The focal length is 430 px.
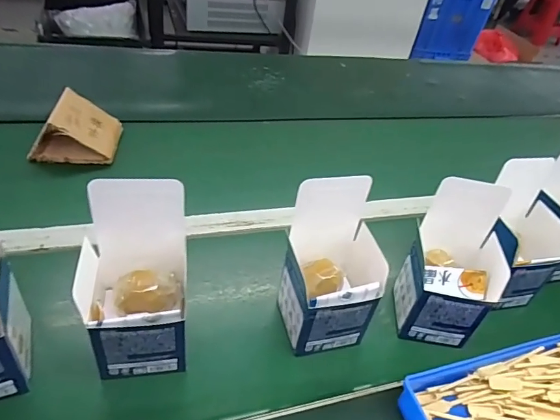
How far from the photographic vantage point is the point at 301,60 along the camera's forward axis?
1.045 m

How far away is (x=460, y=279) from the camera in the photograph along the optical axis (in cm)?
46.9

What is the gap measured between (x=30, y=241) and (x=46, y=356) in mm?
160

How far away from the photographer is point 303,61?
1.044 metres

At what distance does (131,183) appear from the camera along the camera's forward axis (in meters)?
0.382

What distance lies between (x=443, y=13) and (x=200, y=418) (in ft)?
7.560

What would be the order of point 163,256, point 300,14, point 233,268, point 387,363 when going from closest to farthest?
point 163,256, point 387,363, point 233,268, point 300,14

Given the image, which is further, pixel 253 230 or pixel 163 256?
pixel 253 230

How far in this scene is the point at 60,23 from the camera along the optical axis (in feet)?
7.593

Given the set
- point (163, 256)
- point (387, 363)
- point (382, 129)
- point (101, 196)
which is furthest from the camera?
point (382, 129)

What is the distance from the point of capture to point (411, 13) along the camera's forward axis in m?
2.132

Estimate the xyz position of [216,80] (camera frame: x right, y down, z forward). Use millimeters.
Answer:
(-136, -280, 926)

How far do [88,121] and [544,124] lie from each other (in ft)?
3.229

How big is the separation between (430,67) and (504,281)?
2.877ft

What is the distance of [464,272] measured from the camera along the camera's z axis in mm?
471

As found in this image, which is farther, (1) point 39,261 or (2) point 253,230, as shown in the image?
(2) point 253,230

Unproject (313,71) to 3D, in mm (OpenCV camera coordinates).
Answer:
(82, -332, 1016)

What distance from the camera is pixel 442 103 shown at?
103.2cm

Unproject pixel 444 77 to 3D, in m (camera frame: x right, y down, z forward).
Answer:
(0.444, -0.359, 1.128)

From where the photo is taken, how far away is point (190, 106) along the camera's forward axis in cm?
84.7

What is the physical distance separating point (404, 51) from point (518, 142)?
145.6cm

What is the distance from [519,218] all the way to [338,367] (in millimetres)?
324

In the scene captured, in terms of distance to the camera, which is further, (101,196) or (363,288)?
(363,288)
